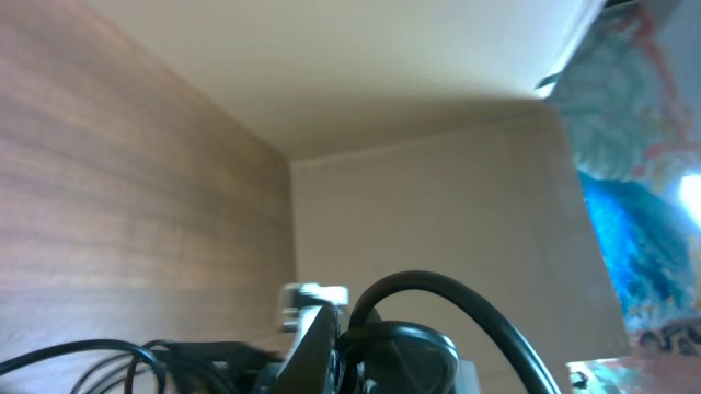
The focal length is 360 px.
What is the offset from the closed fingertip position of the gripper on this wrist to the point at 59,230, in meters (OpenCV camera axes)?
(-0.340, 0.004, 0.315)

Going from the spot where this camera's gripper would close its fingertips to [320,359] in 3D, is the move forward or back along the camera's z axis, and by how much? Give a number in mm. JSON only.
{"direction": "back", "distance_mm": 32}

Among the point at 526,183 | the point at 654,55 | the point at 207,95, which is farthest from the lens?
the point at 654,55

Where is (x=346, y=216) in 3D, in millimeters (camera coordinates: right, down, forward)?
(-14, 52, 1018)

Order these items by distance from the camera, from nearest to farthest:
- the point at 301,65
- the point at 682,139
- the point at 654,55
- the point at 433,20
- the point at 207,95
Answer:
the point at 433,20 < the point at 301,65 < the point at 207,95 < the point at 682,139 < the point at 654,55

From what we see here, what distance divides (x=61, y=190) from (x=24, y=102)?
10.5 cm

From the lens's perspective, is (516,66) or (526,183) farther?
(526,183)

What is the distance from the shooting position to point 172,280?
0.562 meters

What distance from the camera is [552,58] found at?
29.84 inches

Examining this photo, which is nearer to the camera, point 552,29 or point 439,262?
point 552,29

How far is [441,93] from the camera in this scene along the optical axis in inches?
32.67

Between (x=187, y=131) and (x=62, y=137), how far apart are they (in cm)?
24.0

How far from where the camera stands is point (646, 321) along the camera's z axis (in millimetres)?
1932

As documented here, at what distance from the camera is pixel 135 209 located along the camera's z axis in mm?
518

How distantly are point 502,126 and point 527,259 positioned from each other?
0.364 m

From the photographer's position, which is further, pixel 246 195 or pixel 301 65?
pixel 246 195

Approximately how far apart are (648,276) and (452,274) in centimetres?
179.3

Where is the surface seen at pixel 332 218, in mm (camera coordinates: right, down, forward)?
(-55, 59, 1027)

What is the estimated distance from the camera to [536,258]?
2.878 ft

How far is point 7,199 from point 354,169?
77.3cm

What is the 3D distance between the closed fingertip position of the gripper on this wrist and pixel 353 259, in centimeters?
90.6

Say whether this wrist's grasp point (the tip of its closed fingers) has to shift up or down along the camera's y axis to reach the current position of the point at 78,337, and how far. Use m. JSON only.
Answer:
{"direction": "down", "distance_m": 0.129}

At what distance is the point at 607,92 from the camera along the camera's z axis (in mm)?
2327

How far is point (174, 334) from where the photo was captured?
549mm

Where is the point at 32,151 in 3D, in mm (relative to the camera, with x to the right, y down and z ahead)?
(-360, -52, 396)

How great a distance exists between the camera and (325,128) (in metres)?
0.914

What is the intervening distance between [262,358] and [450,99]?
2.510 feet
